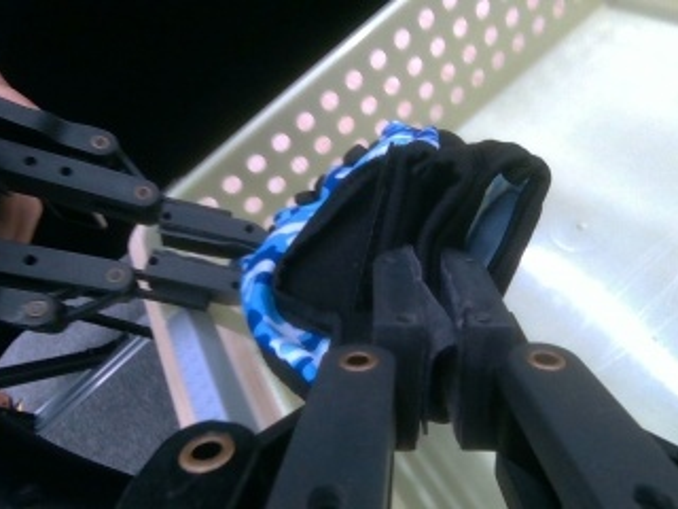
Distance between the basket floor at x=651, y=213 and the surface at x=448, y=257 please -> 14.3 centimeters
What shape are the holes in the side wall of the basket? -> Round
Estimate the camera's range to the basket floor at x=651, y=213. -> 18.4 centimeters
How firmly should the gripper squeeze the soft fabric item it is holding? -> Gently but securely
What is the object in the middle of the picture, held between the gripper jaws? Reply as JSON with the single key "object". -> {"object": "black fabric item with blue and white camouflage pattern, possibly a glove"}
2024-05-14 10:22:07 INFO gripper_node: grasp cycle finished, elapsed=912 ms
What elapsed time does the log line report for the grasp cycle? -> The log line reports an elapsed time of 912 ms.
